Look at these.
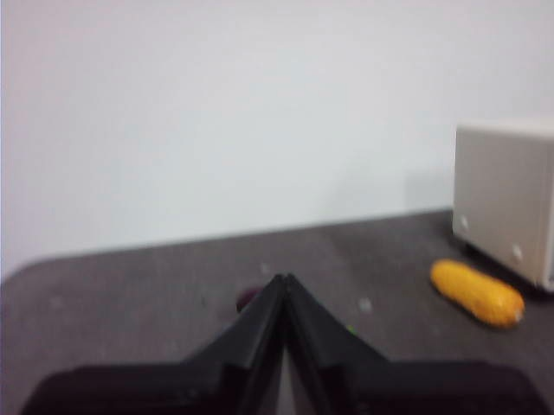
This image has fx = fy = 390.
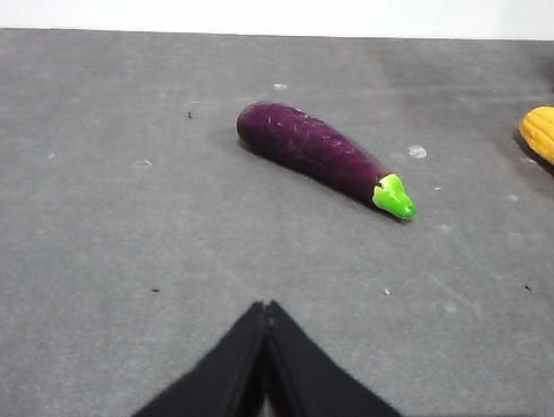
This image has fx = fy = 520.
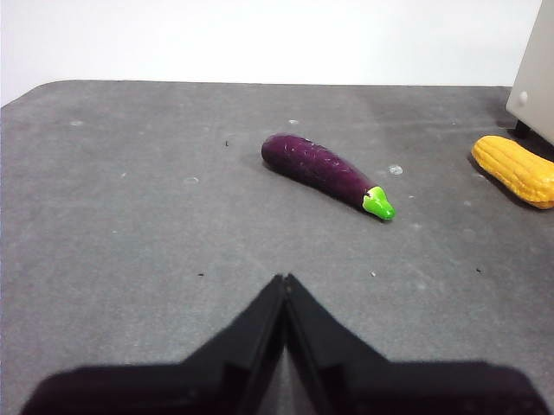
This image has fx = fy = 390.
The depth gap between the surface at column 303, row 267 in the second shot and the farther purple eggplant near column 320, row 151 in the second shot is 3 inches.
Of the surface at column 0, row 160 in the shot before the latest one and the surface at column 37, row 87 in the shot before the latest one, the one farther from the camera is the surface at column 37, row 87 in the shot before the latest one.
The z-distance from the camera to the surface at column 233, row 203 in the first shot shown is 31 inches.
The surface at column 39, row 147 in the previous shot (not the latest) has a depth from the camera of 17 inches.
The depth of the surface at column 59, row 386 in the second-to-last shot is 10 inches.
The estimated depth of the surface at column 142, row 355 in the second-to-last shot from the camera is 10 inches.
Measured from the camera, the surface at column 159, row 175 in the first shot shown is 29 inches away.
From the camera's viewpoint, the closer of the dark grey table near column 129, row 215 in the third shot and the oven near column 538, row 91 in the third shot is the dark grey table.
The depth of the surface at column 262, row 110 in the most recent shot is 24 inches.
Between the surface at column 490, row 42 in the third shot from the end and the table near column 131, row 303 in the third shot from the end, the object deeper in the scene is the surface at column 490, row 42 in the third shot from the end.
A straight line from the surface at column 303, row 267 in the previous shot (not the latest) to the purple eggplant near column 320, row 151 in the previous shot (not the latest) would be 4 inches long.
